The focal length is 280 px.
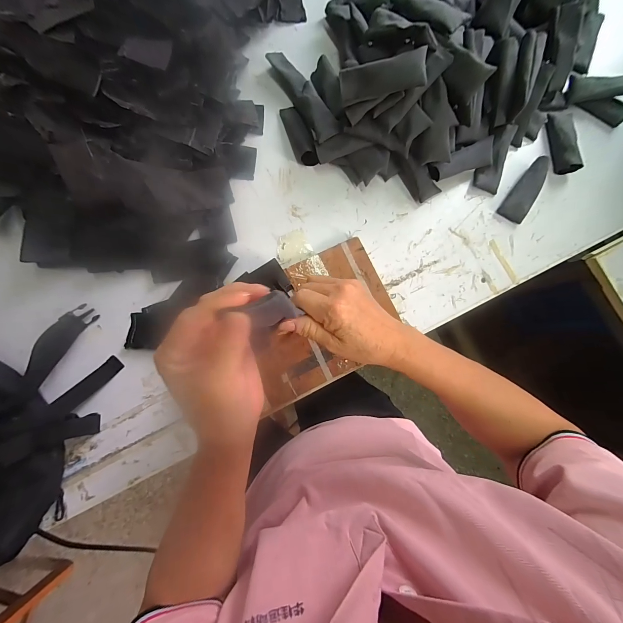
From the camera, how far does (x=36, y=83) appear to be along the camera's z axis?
1.089ft

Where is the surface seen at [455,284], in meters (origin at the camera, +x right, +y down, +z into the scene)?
(0.228, -0.043, 0.446)

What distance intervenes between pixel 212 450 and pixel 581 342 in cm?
84.1

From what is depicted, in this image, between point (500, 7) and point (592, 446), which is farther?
point (500, 7)

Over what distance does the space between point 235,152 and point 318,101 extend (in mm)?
149

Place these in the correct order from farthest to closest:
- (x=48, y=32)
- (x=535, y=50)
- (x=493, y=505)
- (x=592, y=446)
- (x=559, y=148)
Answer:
1. (x=559, y=148)
2. (x=535, y=50)
3. (x=48, y=32)
4. (x=592, y=446)
5. (x=493, y=505)

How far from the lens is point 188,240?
16.93 inches

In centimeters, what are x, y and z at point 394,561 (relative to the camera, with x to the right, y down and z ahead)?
(6.3, 18.8, 21.2)

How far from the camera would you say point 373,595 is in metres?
0.180

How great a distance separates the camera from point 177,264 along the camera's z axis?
0.428m

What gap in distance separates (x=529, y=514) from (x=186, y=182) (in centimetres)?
52.6

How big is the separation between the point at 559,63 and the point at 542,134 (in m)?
0.092

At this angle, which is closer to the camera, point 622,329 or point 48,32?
point 48,32

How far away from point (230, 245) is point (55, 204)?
0.753 feet

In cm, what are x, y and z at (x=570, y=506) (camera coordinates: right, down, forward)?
(19.6, 14.8, 21.4)

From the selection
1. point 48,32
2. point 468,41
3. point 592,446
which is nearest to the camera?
point 592,446

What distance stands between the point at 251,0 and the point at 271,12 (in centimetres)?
3.7

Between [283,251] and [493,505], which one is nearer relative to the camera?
[493,505]

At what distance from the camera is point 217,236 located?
0.437 m

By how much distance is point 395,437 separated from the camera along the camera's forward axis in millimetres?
387

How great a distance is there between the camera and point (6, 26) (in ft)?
0.995

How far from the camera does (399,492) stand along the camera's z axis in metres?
0.254

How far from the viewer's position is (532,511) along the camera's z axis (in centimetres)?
21.3
